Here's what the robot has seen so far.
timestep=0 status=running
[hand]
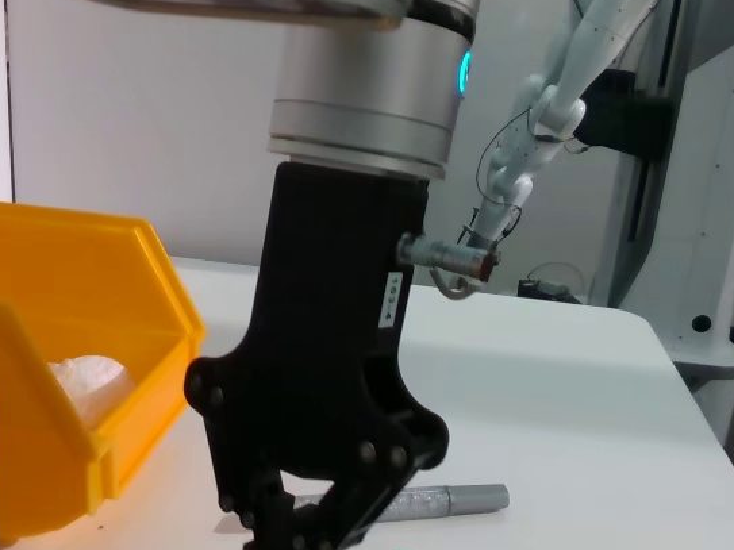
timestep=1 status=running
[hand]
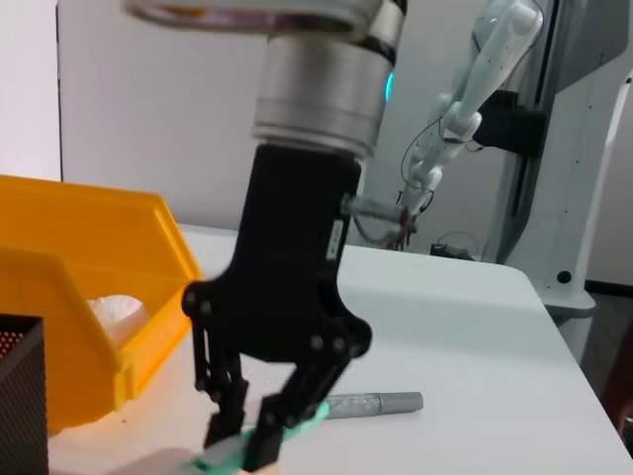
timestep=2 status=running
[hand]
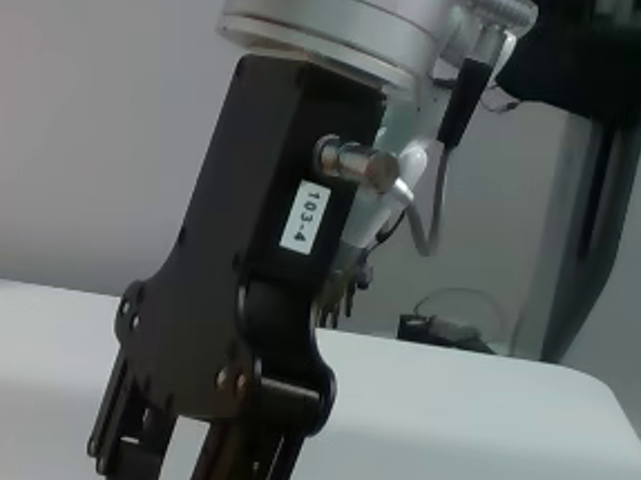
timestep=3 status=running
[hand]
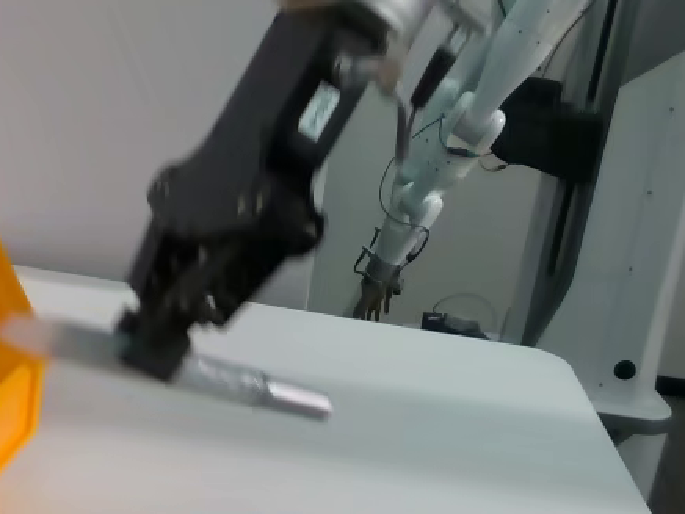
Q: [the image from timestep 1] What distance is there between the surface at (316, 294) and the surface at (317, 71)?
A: Around 3.4 inches.
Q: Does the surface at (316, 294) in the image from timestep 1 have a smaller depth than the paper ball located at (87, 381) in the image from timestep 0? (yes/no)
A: Yes.
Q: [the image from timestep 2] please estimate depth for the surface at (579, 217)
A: Around 79.6 inches.
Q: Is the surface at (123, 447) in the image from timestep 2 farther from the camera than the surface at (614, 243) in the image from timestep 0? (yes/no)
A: No.
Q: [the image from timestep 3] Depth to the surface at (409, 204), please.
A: Around 75.1 inches.
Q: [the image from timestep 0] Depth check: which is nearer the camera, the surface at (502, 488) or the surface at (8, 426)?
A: The surface at (8, 426).
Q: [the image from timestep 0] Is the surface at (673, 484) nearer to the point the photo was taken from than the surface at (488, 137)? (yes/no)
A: Yes.
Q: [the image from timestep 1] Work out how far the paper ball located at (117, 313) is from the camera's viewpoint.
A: Around 16.5 inches.
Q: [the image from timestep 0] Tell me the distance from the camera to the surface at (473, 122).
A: Around 86.2 inches.
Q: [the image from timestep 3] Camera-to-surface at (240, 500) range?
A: Around 17.8 inches.
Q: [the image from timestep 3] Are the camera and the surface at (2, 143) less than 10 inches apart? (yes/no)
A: No.
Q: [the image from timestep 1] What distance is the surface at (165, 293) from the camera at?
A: Around 17.6 inches.
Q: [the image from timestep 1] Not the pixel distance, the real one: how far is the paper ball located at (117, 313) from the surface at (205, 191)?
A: Around 15.6 inches.
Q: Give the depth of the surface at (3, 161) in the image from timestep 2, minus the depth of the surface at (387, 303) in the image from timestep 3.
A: -51.7 inches.
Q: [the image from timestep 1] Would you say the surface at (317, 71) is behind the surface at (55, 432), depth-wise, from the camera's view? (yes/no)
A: No.
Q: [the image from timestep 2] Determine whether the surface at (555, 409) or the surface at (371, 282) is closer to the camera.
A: The surface at (555, 409).
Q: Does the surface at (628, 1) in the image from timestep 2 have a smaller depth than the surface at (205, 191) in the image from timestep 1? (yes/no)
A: No.
